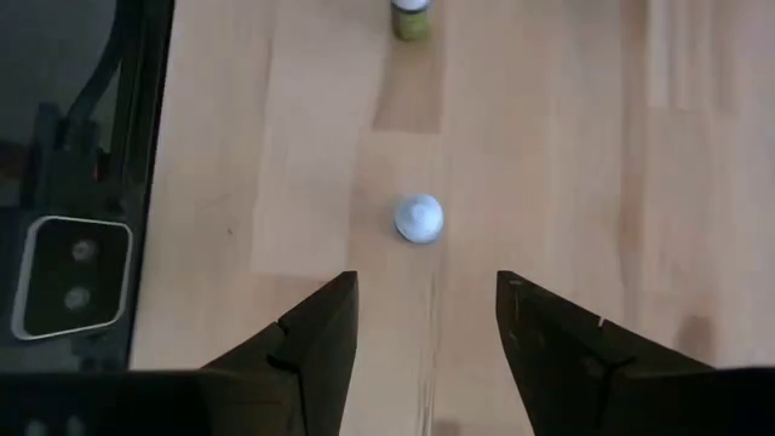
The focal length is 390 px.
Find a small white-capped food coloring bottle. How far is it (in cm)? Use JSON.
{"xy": [420, 218], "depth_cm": 14.5}
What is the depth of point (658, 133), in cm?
17.8
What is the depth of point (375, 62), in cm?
18.5
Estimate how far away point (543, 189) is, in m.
0.177
